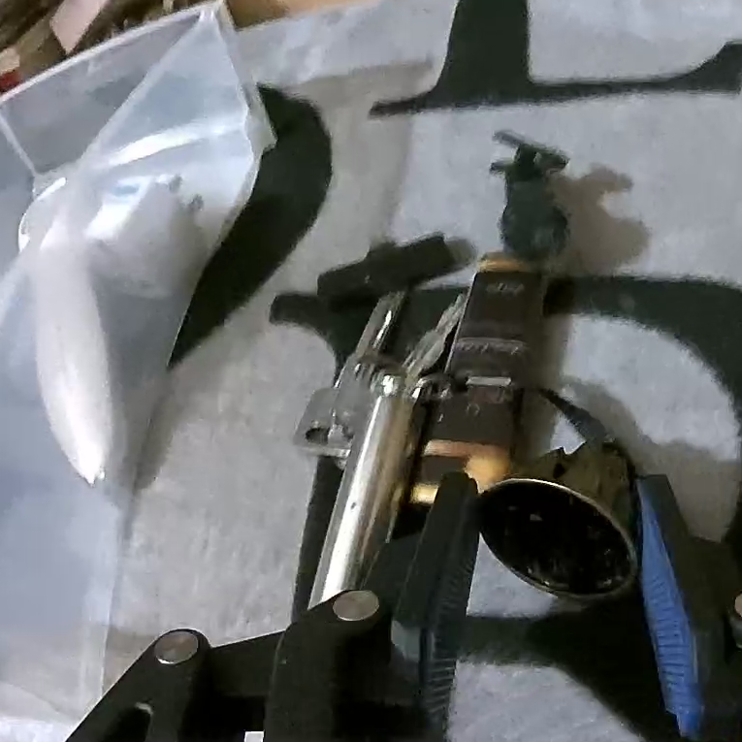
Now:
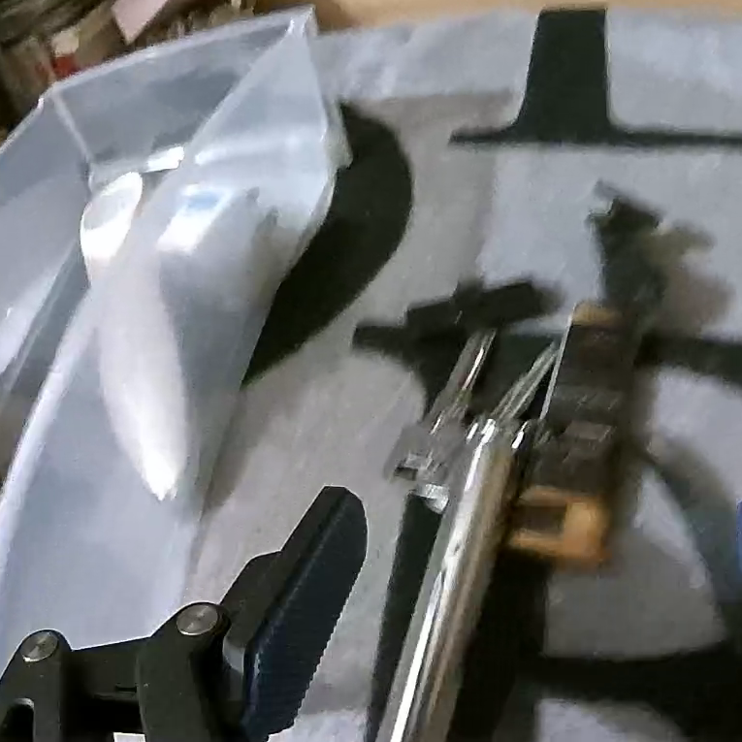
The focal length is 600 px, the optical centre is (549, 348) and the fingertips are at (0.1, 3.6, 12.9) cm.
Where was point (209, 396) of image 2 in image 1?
[137, 379]
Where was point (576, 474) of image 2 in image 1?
[479, 425]
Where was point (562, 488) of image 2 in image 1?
[465, 439]
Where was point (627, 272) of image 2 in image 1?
[528, 215]
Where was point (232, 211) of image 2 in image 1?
[152, 201]
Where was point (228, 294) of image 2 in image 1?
[152, 280]
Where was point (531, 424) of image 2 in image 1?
[433, 378]
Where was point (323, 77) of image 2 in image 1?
[244, 64]
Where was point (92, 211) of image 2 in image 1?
[29, 216]
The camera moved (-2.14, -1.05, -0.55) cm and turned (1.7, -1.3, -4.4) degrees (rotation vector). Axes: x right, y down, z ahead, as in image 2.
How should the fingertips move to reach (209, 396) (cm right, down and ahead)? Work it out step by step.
In image 1: (137, 379)
Lens distortion: too large to triangulate
Depth ≈ 16.6 cm
Right of the camera ≈ -10.7 cm
Down from the camera ≈ 1.5 cm
From the fingertips = (right, down, depth) − fingertips = (-10.7, 1.5, 16.6) − (0.1, 3.6, 12.9) = (-10.8, -2.1, 3.7) cm
Between the fingers? no
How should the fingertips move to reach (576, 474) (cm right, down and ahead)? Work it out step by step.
In image 1: (479, 425)
Lens distortion: small
Corrected for the turn = (479, 425) rotated by (-1.7, 1.3, 4.4) degrees = (486, 438)
Shift in x = 486 − 576 = -90 px
Pixels from centre = 486 − 549 = -63 px
Depth = (focal length × move right − pixels from centre × move ahead) ÷ shift = (600 × (-2.14) − (-63) × (-0.55)) ÷ (-90) = (-1284 − 34.65) ÷ (-90) = -1318.65 ÷ (-90) = 14.7 cm
Right of the camera = (x − centre x) × depth ÷ focal length = (576 − 549) × 14.7 ÷ 600 = 0.7 cm
Down from the camera = (y − centre y) × depth ÷ focal length = (474 − 348) × 14.7 ÷ 600 = 3.1 cm
From the fingertips = (right, down, depth) − fingertips = (0.7, 3.1, 14.7) − (0.1, 3.6, 12.9) = (0.6, -0.5, 1.8) cm
Between the fingers? no
